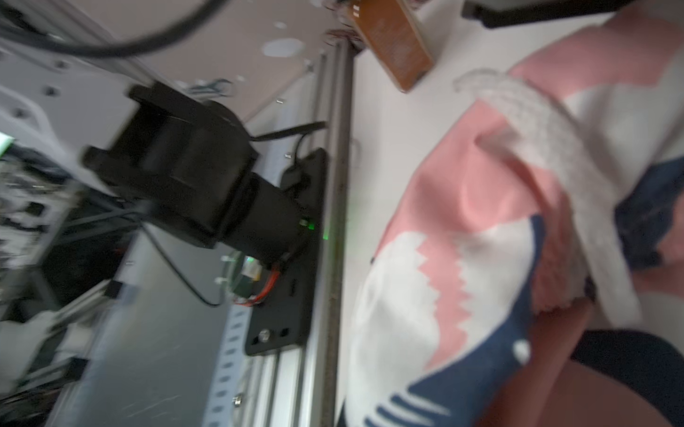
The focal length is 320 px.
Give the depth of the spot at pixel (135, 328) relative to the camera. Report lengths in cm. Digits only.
41.3
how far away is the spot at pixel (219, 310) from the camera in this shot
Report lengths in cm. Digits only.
31.1
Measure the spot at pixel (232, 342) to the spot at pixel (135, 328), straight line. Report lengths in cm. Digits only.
21.1
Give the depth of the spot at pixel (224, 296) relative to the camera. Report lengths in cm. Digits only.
31.6
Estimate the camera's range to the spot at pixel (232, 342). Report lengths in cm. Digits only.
27.6
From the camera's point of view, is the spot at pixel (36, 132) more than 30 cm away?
nope
